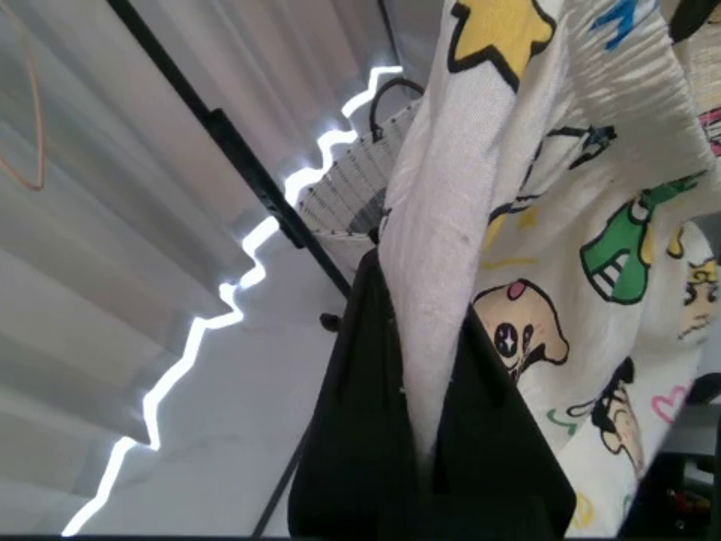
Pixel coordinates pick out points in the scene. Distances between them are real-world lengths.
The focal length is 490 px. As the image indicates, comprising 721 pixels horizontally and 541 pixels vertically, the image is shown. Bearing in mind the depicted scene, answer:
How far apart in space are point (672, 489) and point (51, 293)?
119.8 cm

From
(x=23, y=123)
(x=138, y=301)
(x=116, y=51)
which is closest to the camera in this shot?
(x=23, y=123)

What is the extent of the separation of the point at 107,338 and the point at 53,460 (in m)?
0.299

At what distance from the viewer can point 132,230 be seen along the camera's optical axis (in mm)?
1149

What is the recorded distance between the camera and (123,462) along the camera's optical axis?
1.249m

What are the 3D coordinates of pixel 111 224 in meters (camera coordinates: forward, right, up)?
(1.106, -0.565, 0.104)

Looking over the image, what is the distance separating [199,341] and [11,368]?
463 millimetres

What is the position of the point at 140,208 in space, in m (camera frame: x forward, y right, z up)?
(1.155, -0.522, 0.147)

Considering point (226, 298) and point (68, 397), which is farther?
point (226, 298)

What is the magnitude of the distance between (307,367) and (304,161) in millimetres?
730

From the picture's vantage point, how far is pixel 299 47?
1.496 metres

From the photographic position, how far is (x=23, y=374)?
102.9cm

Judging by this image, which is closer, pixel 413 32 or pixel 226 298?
pixel 226 298

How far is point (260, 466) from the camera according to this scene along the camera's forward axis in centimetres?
114.2

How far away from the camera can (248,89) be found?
1.379 metres

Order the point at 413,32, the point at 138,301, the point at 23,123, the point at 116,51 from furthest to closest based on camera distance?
the point at 413,32
the point at 138,301
the point at 116,51
the point at 23,123

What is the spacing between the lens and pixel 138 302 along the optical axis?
1.228 m

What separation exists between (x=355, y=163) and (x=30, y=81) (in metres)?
0.646

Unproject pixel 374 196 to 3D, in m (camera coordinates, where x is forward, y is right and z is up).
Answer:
(1.164, 0.032, 0.175)

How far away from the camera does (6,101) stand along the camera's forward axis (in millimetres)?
895

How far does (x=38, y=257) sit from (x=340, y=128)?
3.493 feet

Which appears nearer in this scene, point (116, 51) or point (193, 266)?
point (116, 51)

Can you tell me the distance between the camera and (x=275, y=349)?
1308mm
